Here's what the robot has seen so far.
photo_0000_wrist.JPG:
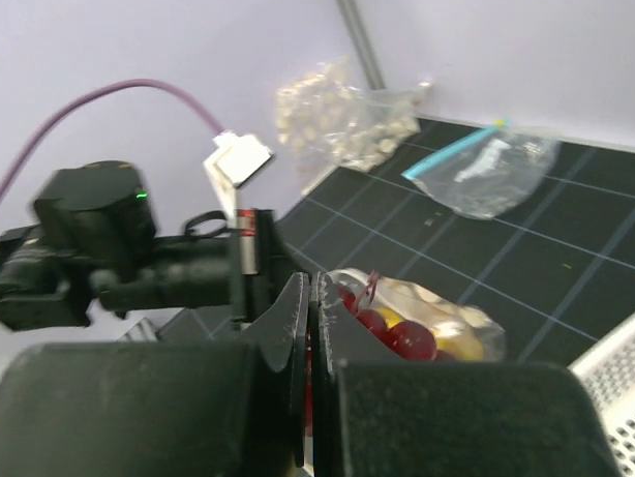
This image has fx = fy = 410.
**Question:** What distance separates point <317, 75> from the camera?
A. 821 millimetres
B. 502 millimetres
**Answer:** A

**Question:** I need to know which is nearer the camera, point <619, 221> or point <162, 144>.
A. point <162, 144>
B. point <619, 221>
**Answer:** B

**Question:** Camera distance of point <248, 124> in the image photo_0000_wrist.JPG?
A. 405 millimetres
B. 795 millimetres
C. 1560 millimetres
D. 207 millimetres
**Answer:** B

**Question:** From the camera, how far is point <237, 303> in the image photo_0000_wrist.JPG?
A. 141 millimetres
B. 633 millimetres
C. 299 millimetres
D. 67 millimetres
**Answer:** C

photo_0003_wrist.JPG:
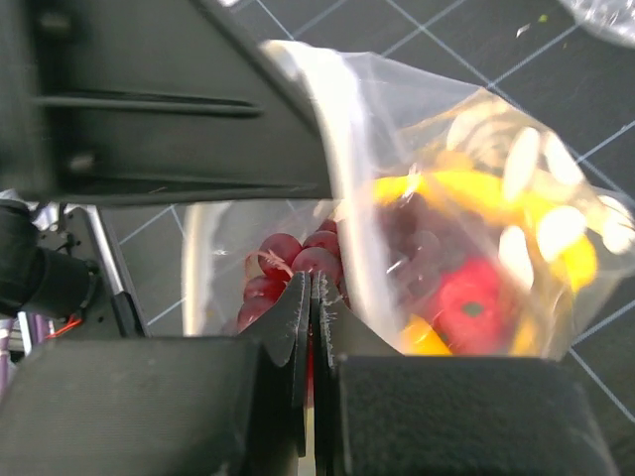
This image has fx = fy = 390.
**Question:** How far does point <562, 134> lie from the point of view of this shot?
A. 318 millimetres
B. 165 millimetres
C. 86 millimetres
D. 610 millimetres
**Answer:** A

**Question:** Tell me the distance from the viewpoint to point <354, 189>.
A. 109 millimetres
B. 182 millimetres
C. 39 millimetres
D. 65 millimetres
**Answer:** A

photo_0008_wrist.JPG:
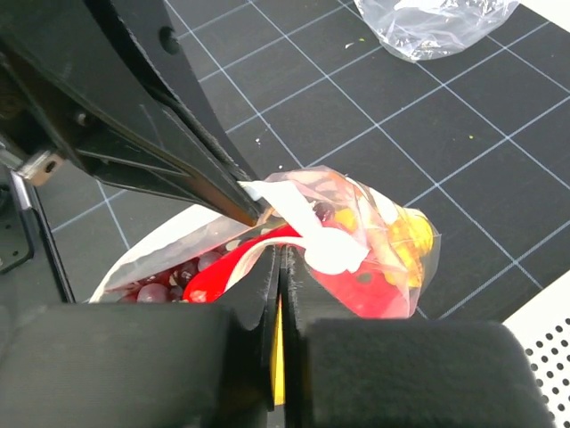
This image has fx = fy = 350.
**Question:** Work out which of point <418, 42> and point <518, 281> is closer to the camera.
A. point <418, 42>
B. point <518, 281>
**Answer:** B

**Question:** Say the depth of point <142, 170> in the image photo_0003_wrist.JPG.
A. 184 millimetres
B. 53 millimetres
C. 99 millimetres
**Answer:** C

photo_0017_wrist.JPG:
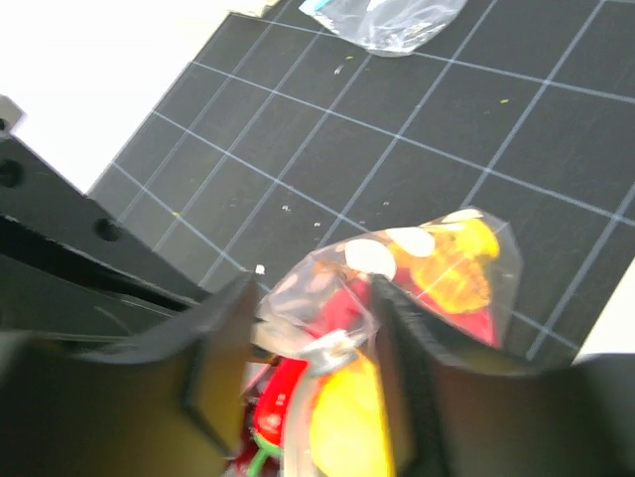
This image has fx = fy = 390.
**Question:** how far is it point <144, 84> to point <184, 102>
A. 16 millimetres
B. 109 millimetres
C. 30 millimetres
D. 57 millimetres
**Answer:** B

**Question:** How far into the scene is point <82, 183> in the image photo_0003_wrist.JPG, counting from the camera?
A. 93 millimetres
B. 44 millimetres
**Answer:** A

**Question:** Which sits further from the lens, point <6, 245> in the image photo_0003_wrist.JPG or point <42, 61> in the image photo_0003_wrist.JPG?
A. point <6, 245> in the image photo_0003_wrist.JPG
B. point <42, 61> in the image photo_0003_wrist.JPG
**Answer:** A

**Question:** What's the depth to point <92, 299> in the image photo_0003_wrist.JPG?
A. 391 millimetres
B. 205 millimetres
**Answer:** A

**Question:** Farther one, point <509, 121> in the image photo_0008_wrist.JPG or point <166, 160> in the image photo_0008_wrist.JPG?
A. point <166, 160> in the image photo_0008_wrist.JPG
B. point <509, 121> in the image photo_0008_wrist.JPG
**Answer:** B

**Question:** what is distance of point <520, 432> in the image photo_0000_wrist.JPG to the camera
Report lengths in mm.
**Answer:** 30 millimetres

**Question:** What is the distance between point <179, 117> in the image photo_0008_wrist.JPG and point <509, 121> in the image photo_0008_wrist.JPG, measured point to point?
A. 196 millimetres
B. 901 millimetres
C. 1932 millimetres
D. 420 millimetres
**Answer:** D

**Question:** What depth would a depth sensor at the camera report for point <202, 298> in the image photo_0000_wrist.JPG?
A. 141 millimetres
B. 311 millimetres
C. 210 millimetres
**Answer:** B

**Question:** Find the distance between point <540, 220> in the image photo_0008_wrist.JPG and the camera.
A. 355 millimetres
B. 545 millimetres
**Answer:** A

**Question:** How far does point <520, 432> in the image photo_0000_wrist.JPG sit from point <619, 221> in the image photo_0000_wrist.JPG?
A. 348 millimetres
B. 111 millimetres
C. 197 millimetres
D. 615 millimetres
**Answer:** D

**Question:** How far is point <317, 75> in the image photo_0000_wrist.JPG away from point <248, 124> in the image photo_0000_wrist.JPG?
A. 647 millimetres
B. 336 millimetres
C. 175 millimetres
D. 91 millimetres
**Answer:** C

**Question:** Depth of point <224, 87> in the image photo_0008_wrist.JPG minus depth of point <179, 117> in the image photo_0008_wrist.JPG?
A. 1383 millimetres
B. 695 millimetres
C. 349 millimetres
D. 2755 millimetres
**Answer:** C

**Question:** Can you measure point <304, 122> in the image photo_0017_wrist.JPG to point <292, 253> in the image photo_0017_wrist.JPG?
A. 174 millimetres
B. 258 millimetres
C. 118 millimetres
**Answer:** A

